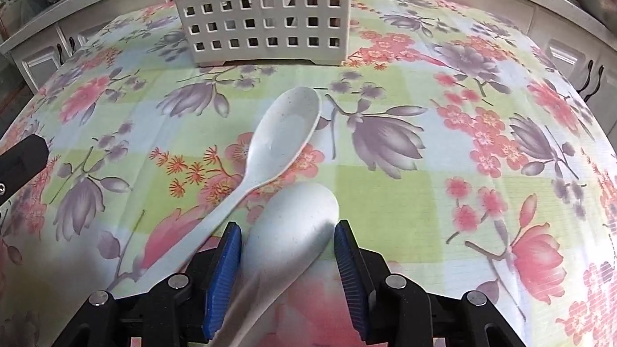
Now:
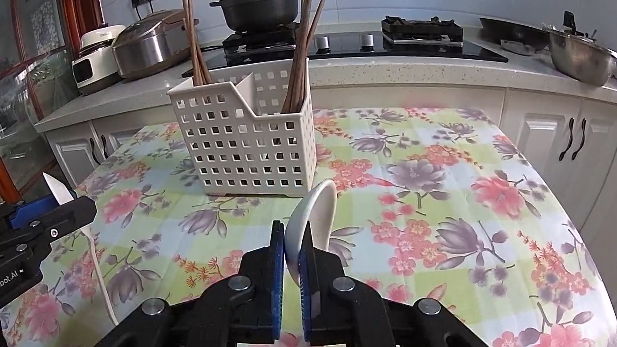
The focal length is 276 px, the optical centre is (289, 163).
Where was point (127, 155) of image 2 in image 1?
[96, 45]
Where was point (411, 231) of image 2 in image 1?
[483, 121]
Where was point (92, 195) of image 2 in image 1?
[51, 97]
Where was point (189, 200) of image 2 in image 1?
[173, 75]
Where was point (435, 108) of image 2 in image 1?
[464, 5]
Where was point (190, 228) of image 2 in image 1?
[174, 109]
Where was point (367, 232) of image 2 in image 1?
[433, 114]
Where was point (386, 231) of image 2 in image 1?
[456, 116]
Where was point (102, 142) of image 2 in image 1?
[70, 45]
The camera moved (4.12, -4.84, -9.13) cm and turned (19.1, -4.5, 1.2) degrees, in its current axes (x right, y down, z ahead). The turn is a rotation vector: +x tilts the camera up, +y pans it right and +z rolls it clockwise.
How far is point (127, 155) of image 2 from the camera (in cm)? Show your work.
Same point in image 1: (96, 45)
Lens distortion: too large to triangulate
Estimated depth ≈ 52.2 cm
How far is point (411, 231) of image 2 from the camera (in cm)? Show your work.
Same point in image 1: (483, 121)
Lens distortion: too large to triangulate
Estimated depth ≈ 25.4 cm
